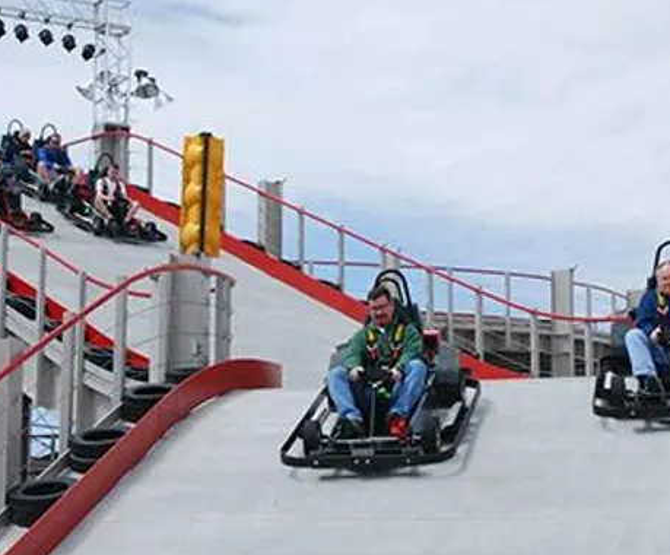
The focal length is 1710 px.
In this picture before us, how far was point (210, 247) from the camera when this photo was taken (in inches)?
638

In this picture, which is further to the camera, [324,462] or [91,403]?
[91,403]

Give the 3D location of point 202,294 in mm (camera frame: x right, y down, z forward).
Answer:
(-1152, 146, 15014)

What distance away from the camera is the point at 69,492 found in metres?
11.1

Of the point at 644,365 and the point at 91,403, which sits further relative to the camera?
the point at 91,403

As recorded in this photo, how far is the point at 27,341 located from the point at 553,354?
28.5 ft

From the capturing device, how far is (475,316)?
24175 mm

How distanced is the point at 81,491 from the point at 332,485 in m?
1.64

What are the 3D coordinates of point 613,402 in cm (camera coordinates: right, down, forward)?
(199, 89, 1214)

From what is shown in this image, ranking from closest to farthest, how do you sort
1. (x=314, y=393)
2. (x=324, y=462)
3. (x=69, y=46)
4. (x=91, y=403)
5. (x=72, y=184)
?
(x=324, y=462) < (x=314, y=393) < (x=91, y=403) < (x=72, y=184) < (x=69, y=46)

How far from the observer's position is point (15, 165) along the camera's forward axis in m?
31.0

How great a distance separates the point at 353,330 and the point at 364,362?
10.6 m

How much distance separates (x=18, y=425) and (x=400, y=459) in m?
3.05

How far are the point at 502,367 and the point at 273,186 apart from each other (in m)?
5.28

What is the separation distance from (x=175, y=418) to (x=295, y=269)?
13.7 metres

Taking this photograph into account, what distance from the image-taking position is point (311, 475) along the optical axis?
11660 millimetres

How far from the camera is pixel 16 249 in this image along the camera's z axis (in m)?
24.7

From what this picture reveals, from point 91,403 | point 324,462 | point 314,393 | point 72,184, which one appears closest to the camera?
point 324,462

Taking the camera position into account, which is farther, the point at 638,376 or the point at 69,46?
the point at 69,46

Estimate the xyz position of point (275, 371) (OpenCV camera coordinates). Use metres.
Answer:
(-0.52, 0.82, 15.03)

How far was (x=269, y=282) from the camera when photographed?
25.4 m

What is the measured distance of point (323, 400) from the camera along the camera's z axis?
42.2 ft

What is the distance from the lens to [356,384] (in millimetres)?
12109
